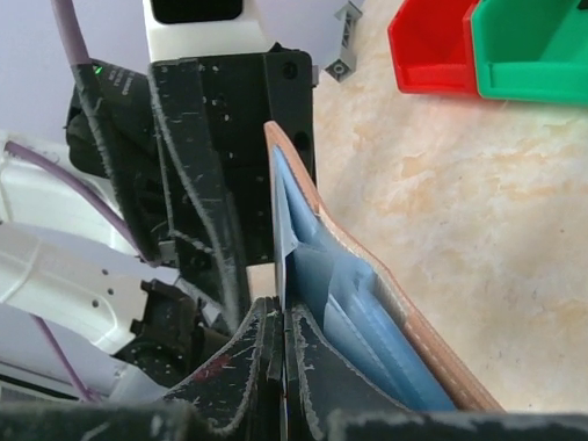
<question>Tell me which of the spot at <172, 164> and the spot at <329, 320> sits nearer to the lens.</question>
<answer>spot at <329, 320></answer>
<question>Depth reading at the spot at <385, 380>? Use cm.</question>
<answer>11.0</answer>
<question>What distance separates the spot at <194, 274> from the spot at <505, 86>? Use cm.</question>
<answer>30.8</answer>
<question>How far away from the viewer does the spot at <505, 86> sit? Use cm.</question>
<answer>40.6</answer>
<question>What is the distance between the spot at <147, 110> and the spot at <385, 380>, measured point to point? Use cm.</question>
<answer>23.5</answer>
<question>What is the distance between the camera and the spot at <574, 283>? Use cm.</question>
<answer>32.3</answer>
